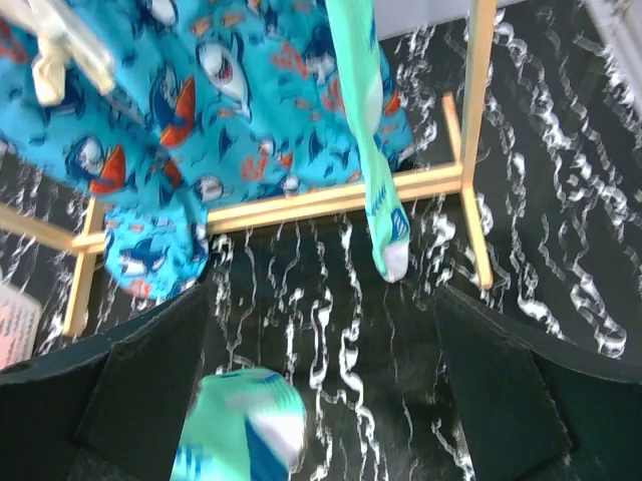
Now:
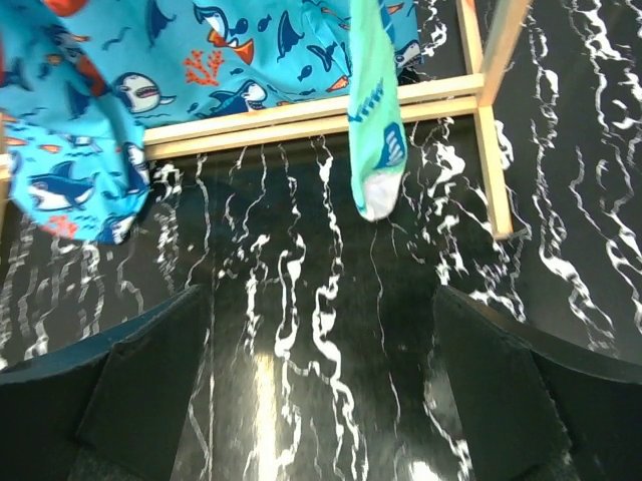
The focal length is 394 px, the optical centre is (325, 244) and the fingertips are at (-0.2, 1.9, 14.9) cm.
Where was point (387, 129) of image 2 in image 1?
[393, 214]
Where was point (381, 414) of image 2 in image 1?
[396, 433]
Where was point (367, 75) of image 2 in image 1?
[371, 182]
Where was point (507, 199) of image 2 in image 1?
[488, 259]
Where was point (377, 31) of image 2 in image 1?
[375, 150]
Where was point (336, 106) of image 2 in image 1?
[353, 192]
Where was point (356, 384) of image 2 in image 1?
[376, 409]
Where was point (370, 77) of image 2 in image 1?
[374, 183]
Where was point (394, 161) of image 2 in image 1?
[401, 236]
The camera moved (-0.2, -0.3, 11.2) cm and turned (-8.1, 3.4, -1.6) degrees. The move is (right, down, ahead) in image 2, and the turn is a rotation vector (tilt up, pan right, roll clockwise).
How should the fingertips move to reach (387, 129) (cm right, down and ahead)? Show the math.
Same point in image 1: (393, 214)
Lens distortion: small
Corrected for the turn = (393, 214) rotated by (8.1, -3.4, 1.6) degrees = (372, 159)
Parallax in y = 159 − 129 = 30 px
Pixels from centre = 159 − 244 = -85 px
Depth = (focal length × move down − pixels from centre × move ahead) ÷ parallax = (394 × (-0.3) − (-85) × 11.2) ÷ 30 = (-118.2 − (-952)) ÷ 30 = 833.8 ÷ 30 = 27.8 cm
Right of the camera = (x − centre x) × depth ÷ focal length = (387 − 325) × 27.8 ÷ 394 = 4.4 cm
Down from the camera = (y − centre y) × depth ÷ focal length = (129 − 244) × 27.8 ÷ 394 = -8.1 cm
From the fingertips = (right, down, depth) − fingertips = (4.4, -8.1, 27.8) − (-0.2, 1.9, 14.9) = (4.6, -10.0, 12.9) cm
Between the fingers? no
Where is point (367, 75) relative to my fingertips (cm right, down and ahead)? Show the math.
Same point in image 1: (371, 182)
Lens distortion: small
Corrected for the turn = (371, 182) rotated by (8.1, -3.4, 1.6) degrees = (351, 125)
Parallax in y = 125 − 75 = 50 px
Pixels from centre = 125 − 244 = -119 px
Depth = (focal length × move down − pixels from centre × move ahead) ÷ parallax = (394 × (-0.3) − (-119) × 11.2) ÷ 50 = (-118.2 − (-1332.8)) ÷ 50 = 1214.6 ÷ 50 = 24.3 cm
Right of the camera = (x − centre x) × depth ÷ focal length = (367 − 325) × 24.3 ÷ 394 = 2.6 cm
Down from the camera = (y − centre y) × depth ÷ focal length = (75 − 244) × 24.3 ÷ 394 = -10.4 cm
From the fingertips = (right, down, depth) − fingertips = (2.6, -10.4, 24.3) − (-0.2, 1.9, 14.9) = (2.8, -12.3, 9.4) cm
Between the fingers? no
